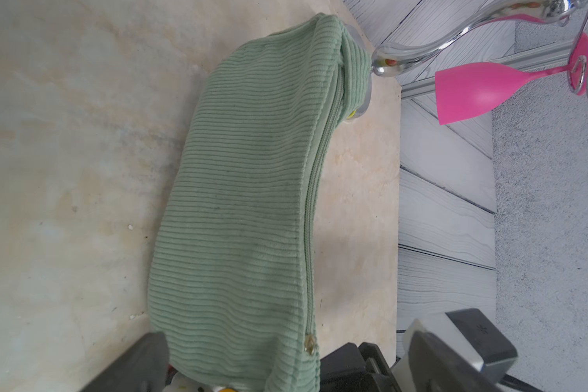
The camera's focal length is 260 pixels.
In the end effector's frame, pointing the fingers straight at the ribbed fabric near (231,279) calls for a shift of 3 centimeters left and 4 centimeters down.
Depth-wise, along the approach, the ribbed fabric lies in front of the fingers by 7 centimeters.
